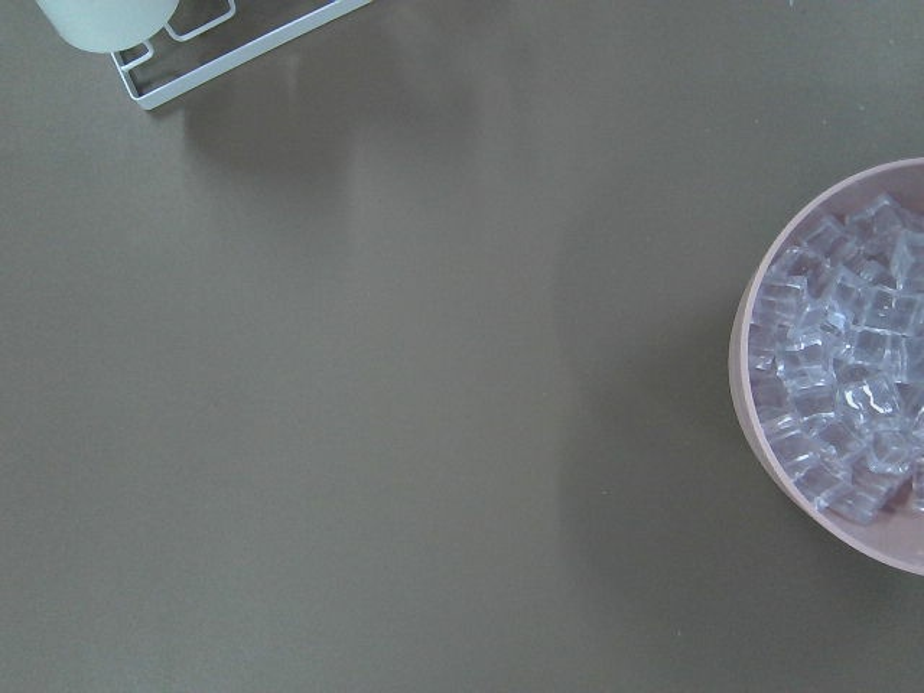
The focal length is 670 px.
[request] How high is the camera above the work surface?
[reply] The camera is at 41.2 centimetres.
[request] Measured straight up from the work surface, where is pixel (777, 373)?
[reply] It's 5.5 centimetres up.
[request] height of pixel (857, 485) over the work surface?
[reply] Its height is 4.7 centimetres.
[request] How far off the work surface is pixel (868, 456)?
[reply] It's 4.9 centimetres up.
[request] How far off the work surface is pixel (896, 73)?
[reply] It's 0.0 centimetres up.
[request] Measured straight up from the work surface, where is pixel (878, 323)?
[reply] It's 5.9 centimetres up.
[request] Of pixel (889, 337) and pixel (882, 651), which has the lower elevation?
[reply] It's pixel (882, 651).
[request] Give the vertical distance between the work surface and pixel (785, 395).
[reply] It's 5.5 centimetres up.
